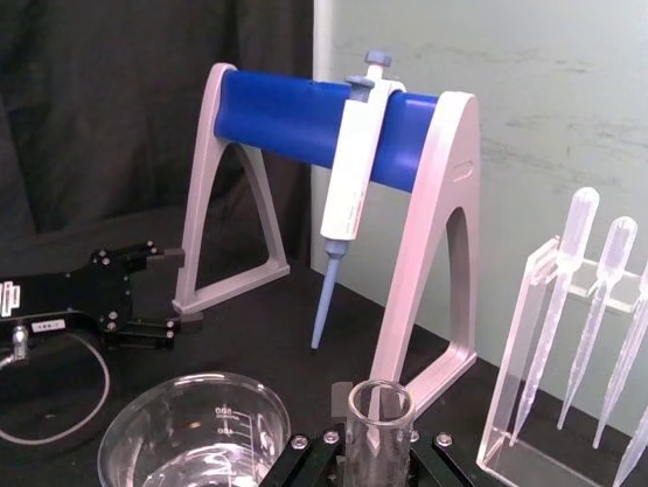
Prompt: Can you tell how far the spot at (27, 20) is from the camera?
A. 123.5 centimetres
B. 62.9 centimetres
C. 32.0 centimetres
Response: B

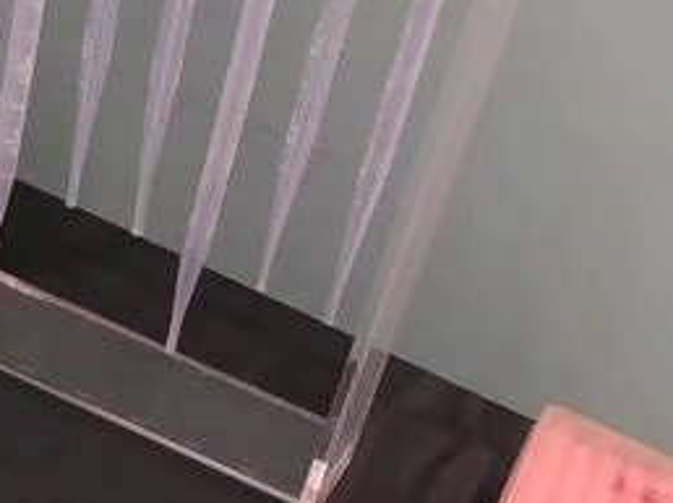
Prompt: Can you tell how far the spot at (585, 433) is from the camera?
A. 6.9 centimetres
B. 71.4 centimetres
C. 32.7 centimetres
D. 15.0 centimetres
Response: C

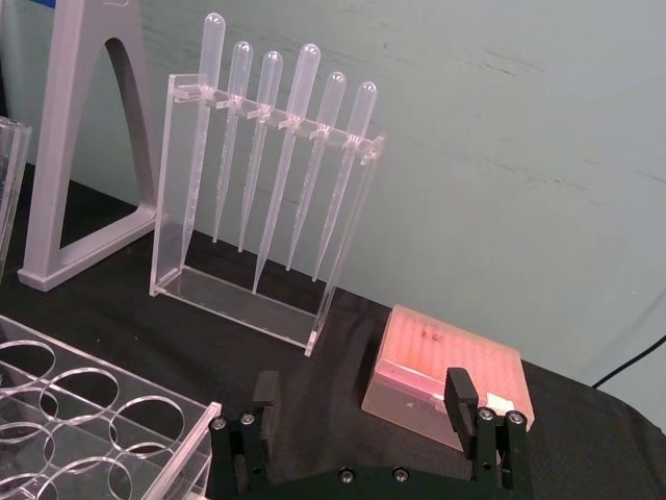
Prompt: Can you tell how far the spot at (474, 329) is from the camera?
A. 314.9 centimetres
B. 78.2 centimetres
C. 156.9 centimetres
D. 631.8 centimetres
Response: B

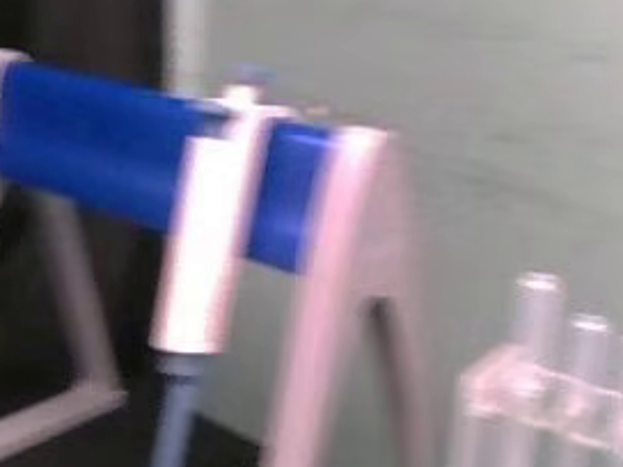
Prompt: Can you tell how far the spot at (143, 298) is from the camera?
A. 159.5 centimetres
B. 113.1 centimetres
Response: B

